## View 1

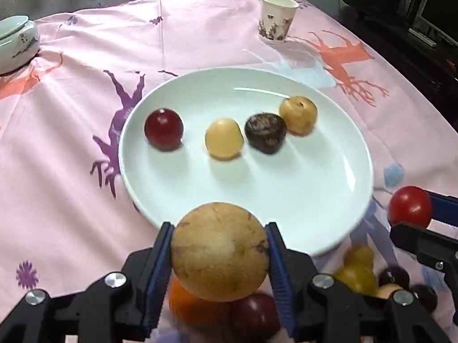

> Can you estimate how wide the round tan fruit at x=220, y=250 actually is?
About 3.7 cm across.
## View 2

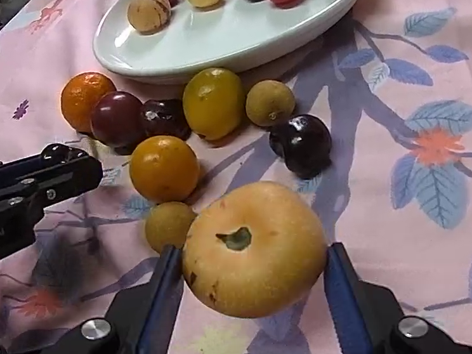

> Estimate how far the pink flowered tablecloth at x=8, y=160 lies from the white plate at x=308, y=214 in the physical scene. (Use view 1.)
My estimate is 34.2 cm.
